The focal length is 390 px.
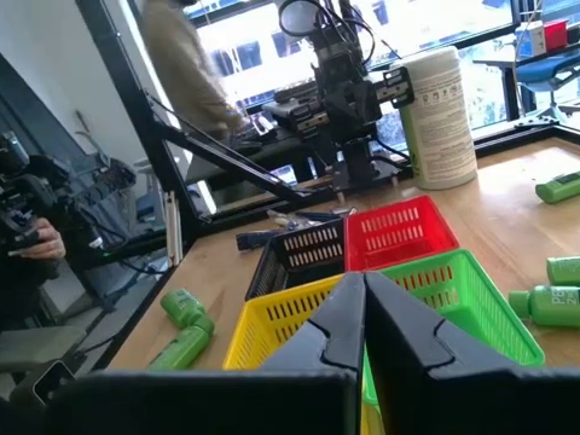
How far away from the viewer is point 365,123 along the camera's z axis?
0.530 metres

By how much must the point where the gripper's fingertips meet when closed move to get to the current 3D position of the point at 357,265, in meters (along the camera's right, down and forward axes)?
(0.054, 0.035, 0.327)

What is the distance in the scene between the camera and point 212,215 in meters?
0.851

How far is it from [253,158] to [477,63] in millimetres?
2245

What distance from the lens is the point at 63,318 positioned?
2795 millimetres

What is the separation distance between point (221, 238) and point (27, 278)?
1.118ft

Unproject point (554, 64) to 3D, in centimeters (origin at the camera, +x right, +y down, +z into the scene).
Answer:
(169.7, -98.6, 233.8)

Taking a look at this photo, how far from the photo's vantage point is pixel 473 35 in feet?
10.232

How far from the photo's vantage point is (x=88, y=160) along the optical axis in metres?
0.993

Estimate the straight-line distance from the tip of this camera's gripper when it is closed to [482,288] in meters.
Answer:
0.244

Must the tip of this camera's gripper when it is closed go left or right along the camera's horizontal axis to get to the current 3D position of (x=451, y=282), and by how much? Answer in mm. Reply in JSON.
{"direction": "right", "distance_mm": 130}

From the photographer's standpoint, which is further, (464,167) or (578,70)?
(578,70)

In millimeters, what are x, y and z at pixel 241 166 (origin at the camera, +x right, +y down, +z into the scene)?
(-92, -99, 766)

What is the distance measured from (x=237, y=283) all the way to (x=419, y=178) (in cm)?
35.0

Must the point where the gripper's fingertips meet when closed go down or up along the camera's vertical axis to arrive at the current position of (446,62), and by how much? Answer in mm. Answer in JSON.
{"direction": "up", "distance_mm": 251}

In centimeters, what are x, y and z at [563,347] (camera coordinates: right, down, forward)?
(21.2, 10.1, 28.1)

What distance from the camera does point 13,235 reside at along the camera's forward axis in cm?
67.3

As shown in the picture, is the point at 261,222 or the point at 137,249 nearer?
the point at 261,222

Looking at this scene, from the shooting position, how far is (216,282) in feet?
1.974

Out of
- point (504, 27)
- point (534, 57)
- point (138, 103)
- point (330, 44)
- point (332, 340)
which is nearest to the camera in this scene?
point (332, 340)

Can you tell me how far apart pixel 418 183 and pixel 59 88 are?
368.7 centimetres

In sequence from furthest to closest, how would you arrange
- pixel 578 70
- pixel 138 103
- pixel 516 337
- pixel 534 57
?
pixel 578 70, pixel 534 57, pixel 138 103, pixel 516 337

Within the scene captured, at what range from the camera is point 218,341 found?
0.458 m

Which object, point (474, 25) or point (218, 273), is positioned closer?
point (218, 273)

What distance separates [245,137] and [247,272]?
734 millimetres

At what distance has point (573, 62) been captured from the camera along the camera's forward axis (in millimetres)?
2310

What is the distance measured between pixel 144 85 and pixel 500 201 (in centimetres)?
63.2
